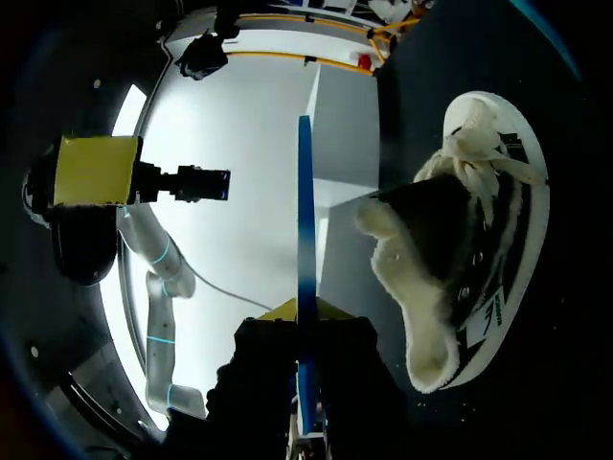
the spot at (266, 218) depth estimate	156 cm
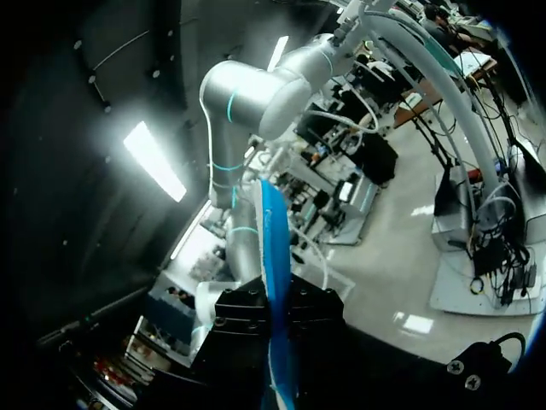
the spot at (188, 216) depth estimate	569 cm
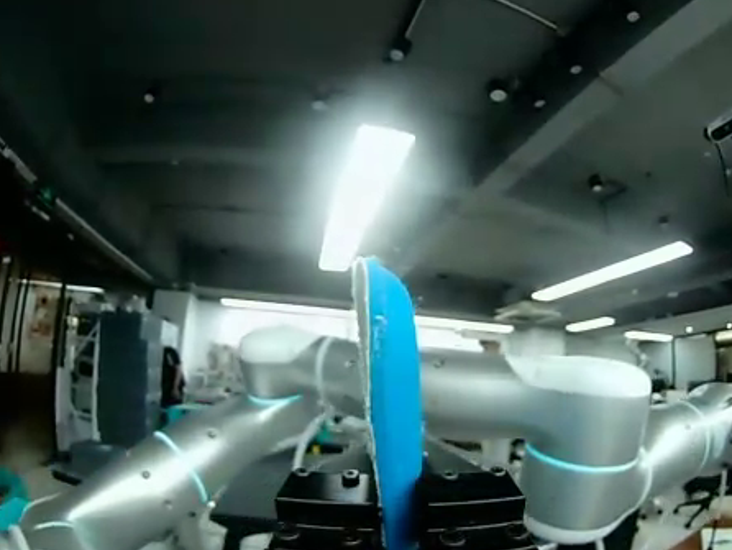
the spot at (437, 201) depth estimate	331 cm
